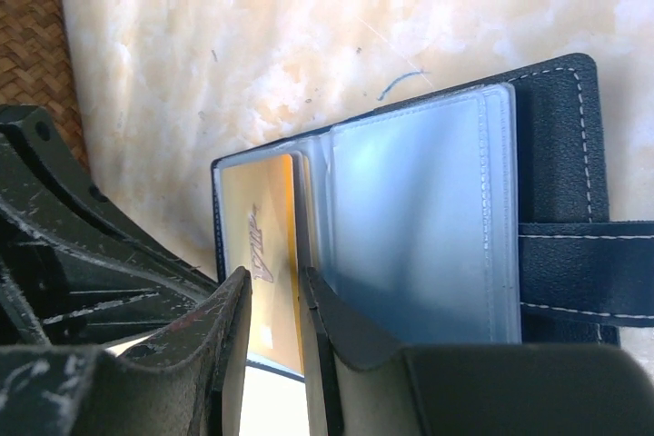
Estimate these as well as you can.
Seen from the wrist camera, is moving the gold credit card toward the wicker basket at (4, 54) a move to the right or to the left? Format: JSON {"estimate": "left"}
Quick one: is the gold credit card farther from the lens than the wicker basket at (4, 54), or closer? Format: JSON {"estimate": "closer"}
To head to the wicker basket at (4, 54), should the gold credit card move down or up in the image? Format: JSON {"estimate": "up"}
